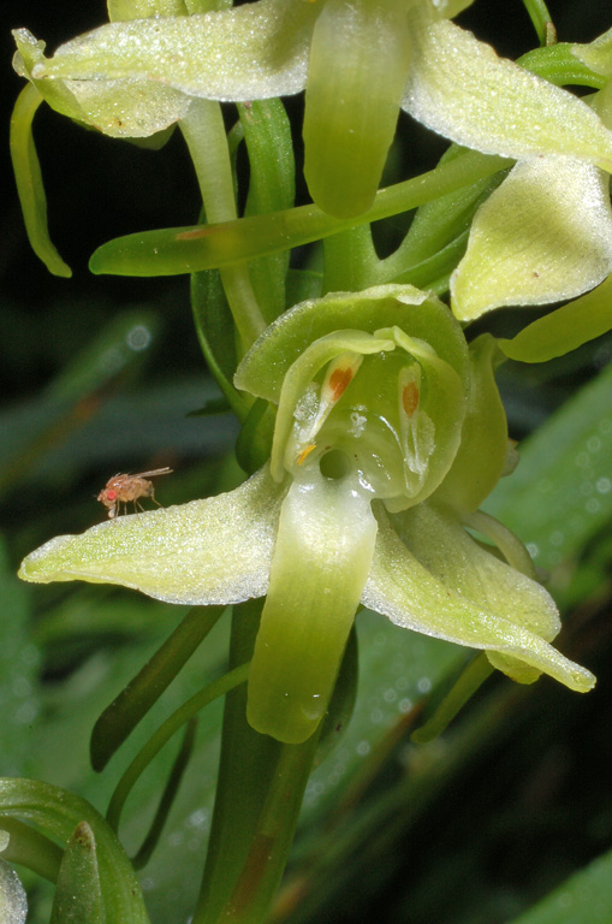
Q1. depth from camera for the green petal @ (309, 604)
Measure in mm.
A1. About 51 mm

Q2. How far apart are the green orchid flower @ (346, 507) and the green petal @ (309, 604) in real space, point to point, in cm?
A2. About 0.4 cm

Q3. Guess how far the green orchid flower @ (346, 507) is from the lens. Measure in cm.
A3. About 5.3 cm

